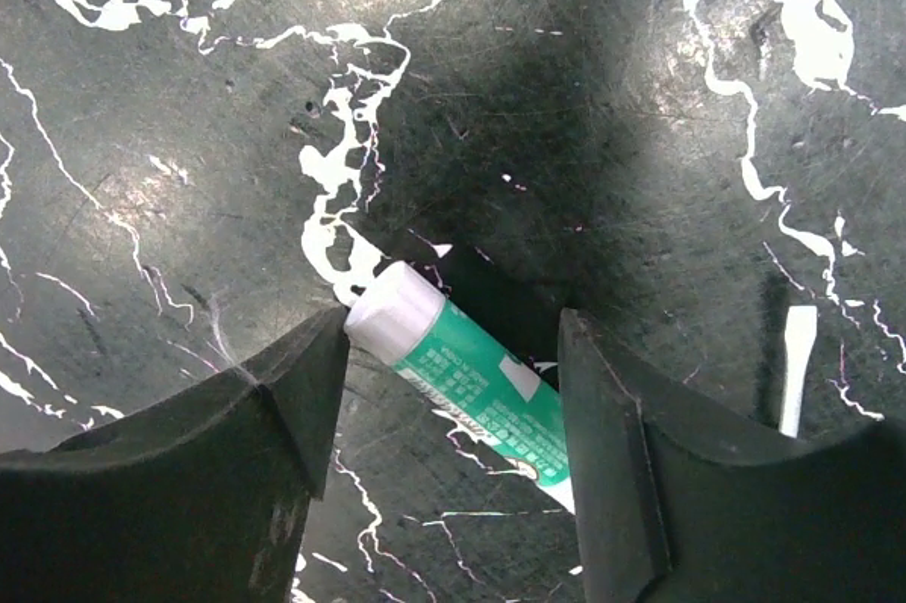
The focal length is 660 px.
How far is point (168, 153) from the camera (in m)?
0.142
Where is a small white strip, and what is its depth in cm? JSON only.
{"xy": [797, 368], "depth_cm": 15.4}
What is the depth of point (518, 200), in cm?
14.1
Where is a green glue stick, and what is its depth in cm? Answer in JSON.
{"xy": [484, 391], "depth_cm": 14.0}
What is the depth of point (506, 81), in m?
0.129
